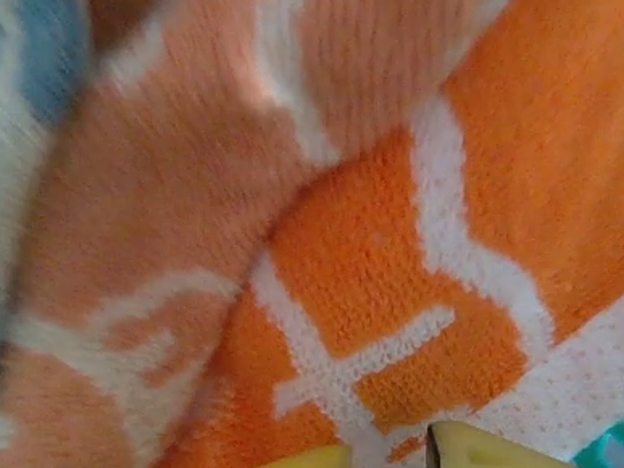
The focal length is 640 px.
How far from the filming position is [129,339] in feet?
0.321

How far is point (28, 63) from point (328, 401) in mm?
64

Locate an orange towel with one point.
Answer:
[599,125]

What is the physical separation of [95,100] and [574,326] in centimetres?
8.2

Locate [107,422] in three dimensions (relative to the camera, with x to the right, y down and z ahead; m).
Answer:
(-0.030, 0.028, 0.099)

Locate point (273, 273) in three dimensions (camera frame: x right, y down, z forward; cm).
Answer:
(-0.6, 0.6, 10.1)

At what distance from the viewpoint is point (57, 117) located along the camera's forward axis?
81mm

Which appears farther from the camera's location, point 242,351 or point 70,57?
point 242,351

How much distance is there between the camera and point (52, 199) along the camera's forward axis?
8.6cm

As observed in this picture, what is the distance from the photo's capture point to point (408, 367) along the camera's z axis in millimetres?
101

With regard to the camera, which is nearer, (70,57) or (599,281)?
(70,57)

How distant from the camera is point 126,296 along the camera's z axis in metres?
0.096

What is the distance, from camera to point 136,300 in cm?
9.7

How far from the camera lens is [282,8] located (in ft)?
0.239

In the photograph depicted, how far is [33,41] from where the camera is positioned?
7.7 centimetres

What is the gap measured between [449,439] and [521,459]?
1.1cm

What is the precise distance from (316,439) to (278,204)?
0.129 feet
